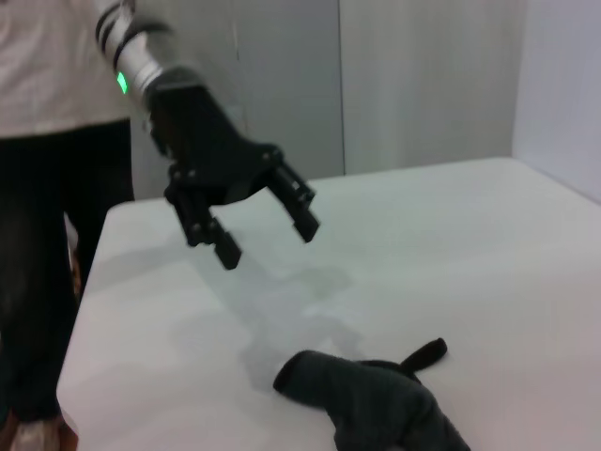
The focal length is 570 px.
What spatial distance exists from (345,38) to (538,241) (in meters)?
1.22

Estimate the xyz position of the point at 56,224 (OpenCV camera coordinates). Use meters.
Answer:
(-0.556, -0.007, 1.276)

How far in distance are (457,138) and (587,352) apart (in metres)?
0.84

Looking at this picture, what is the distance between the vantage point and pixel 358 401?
1.187ft

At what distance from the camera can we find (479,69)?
1117mm

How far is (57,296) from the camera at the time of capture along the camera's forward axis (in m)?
1.32

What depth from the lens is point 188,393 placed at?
0.42 meters

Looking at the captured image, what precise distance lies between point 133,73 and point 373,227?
1.028 feet

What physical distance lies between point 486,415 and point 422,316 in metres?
0.12

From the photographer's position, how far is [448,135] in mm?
1254

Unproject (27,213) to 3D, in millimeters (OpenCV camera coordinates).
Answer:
(-585, -28, 1204)

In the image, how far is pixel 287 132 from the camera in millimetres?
1820

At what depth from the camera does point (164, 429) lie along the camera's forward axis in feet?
1.28

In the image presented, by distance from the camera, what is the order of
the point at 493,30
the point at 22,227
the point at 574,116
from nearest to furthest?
the point at 574,116 → the point at 493,30 → the point at 22,227

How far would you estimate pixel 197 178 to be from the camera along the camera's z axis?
1.326 feet

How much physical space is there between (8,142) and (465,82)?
913 mm

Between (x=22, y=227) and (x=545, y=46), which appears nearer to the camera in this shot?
(x=545, y=46)

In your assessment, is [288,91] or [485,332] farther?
[288,91]

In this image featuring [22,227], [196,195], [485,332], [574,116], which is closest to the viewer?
[196,195]

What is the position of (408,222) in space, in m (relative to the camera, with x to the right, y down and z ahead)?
(0.119, -0.006, 0.662)

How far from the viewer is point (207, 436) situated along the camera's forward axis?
0.38 m

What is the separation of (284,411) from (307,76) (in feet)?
4.81

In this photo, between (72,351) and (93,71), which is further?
(93,71)
